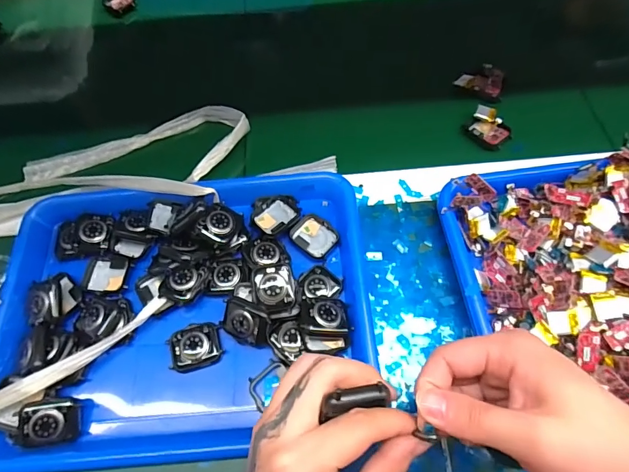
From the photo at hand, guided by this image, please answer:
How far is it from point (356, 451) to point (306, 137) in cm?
110.6

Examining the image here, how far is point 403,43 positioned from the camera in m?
1.04

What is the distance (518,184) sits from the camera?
0.40 metres

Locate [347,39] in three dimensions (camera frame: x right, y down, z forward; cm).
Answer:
(8.5, -51.0, 105.2)

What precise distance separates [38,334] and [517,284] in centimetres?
41.9

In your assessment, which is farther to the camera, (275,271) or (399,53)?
(399,53)

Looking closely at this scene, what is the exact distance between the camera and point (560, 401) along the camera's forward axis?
192mm

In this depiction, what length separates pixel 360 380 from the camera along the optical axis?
0.23 m

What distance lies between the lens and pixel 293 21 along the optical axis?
1082mm

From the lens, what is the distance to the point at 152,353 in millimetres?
370

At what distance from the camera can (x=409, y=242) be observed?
1.326 feet

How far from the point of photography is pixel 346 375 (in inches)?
8.81

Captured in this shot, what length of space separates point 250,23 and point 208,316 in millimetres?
1017

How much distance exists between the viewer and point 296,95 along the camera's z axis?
1.18 metres

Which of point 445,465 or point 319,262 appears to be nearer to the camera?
point 445,465

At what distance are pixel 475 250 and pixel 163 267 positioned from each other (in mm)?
294

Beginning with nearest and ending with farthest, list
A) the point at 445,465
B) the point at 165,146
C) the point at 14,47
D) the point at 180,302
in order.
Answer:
the point at 445,465
the point at 180,302
the point at 165,146
the point at 14,47

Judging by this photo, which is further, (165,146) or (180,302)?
(165,146)

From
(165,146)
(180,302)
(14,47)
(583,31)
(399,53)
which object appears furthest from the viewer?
(583,31)

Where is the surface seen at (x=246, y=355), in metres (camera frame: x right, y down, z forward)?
(-0.061, 0.107, 0.363)

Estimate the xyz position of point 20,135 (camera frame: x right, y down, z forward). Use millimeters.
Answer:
(-733, -251, 1011)

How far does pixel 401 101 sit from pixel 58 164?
89.0 cm

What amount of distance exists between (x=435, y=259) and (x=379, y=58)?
0.83m
